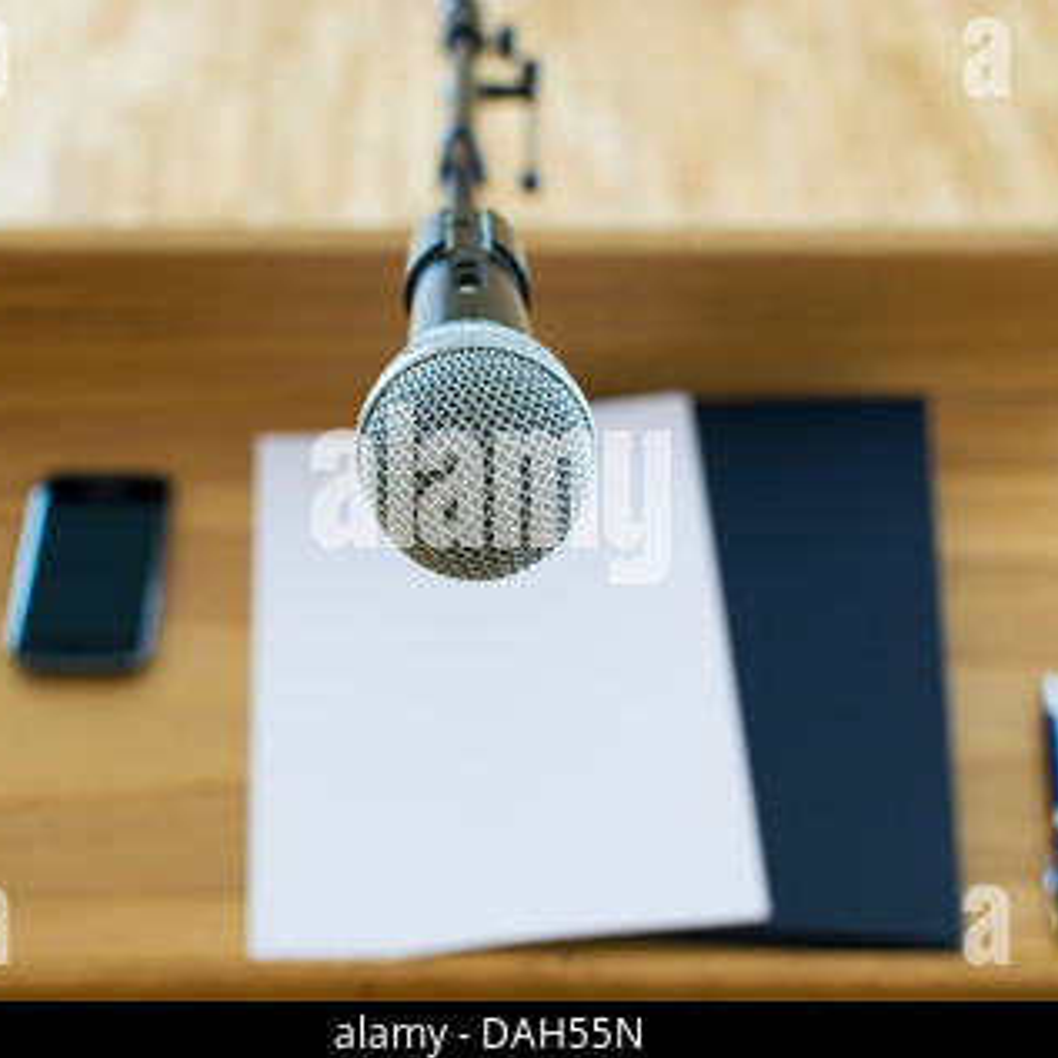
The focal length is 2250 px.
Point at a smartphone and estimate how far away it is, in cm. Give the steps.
Pixel: (88, 572)
Endpoints: (61, 672), (115, 475)
Size in pixels = sqrt((115 - 61)**2 + (672 - 475)**2) = 204 px
True size ~ 9.3 cm
Depth = focal length * true size / size in pixels = 2250 * 9.3 / 204 = 102.6 cm
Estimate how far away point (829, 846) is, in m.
0.943
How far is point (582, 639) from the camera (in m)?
0.998
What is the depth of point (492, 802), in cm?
95.6
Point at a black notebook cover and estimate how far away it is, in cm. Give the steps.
Pixel: (839, 662)
Endpoints: (812, 402), (872, 942)
Size in pixels = sqrt((872 - 812)**2 + (942 - 402)**2) = 543 px
True size ~ 24.0 cm
Depth = focal length * true size / size in pixels = 2250 * 24.0 / 543 = 99.4 cm
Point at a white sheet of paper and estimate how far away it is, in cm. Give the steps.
Pixel: (495, 735)
Endpoints: (255, 762), (735, 702)
Size in pixels = sqrt((735 - 255)**2 + (762 - 702)**2) = 484 px
True size ~ 20.9 cm
Depth = focal length * true size / size in pixels = 2250 * 20.9 / 484 = 97.2 cm
